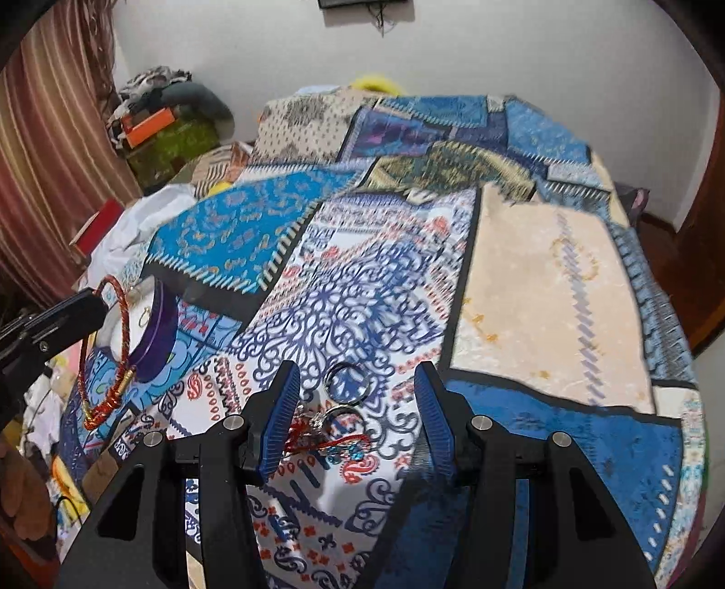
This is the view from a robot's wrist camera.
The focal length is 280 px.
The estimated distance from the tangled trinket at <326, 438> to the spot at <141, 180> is 1.905 m.
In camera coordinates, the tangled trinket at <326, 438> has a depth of 0.118 m.
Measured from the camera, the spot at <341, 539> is 0.079 m away.
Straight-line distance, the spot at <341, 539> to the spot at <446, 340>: 0.113 m.
